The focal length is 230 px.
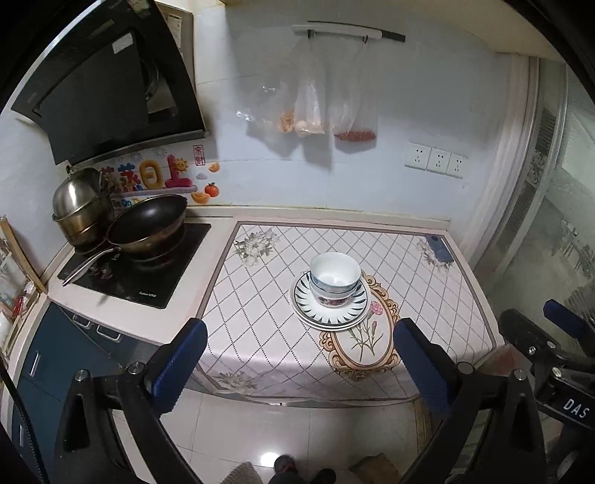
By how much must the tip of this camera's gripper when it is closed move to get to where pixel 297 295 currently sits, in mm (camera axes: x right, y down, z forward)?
(-3, 67, 421)

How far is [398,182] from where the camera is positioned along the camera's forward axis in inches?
29.58

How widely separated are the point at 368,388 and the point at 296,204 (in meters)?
0.68

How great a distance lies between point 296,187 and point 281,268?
31.5 cm

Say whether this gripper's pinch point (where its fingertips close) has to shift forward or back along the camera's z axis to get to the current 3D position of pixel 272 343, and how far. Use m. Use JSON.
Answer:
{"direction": "forward", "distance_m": 0.362}

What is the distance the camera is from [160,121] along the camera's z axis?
0.55m

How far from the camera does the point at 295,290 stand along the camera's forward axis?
1.826ft

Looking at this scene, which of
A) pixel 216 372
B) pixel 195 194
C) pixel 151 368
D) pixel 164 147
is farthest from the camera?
pixel 195 194

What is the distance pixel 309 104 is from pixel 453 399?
2.156ft

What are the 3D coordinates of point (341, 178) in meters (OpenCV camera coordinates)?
(0.153, -0.263, 0.768)

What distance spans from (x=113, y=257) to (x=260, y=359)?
2.315ft

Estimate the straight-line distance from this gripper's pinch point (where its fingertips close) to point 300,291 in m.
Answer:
0.43

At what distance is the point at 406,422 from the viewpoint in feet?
2.93

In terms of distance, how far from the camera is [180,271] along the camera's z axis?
0.65m

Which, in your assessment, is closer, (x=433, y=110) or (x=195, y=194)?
(x=433, y=110)

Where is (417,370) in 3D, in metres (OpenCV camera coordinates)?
(0.053, 0.052, 0.082)

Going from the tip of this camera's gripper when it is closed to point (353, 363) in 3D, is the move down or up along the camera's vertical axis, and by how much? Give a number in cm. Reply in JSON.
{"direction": "down", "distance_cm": 20.9}

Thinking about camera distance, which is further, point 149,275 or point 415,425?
point 415,425

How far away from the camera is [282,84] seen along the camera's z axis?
1.641 ft

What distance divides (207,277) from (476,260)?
3.333 ft

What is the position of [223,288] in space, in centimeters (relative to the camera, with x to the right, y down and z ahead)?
(-20.9, 9.9, 60.9)

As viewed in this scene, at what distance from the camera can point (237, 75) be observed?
53.2cm

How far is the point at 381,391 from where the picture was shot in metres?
0.56

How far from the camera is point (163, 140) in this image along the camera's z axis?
0.60m

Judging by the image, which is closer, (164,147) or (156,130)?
(156,130)

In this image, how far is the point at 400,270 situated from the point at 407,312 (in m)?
0.16

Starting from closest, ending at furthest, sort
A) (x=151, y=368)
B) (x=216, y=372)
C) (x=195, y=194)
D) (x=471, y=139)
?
(x=151, y=368)
(x=216, y=372)
(x=471, y=139)
(x=195, y=194)
